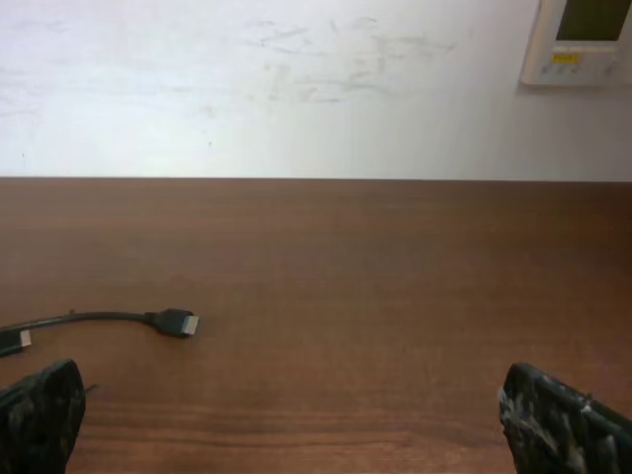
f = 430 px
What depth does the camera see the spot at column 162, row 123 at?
57.2 cm.

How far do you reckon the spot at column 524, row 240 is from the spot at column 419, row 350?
24.2 cm.

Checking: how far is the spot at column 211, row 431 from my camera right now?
26.9 cm.

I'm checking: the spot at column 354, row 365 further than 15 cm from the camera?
Yes.

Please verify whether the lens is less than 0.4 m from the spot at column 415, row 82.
No.

